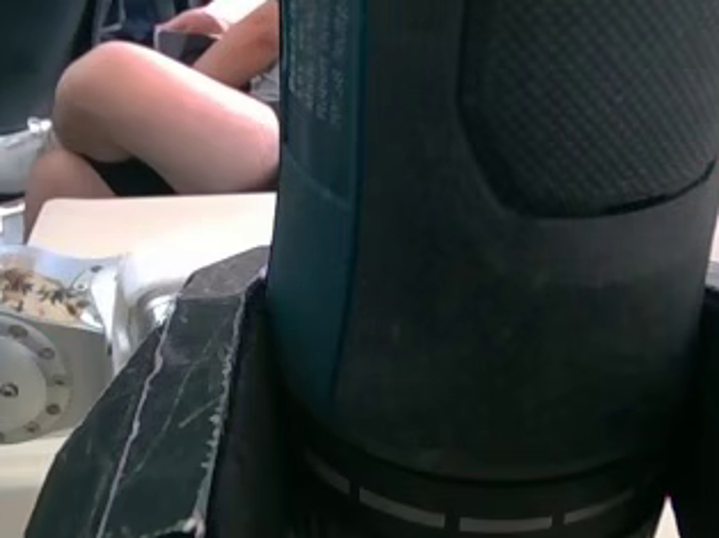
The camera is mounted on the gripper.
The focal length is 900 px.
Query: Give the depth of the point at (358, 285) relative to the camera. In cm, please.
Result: 7cm
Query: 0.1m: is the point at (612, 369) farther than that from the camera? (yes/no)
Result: no
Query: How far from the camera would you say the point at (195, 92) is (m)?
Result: 1.20m
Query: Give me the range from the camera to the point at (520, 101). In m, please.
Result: 0.06m
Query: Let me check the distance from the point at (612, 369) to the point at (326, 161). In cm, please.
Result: 3cm
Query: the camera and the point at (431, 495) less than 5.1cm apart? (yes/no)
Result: no
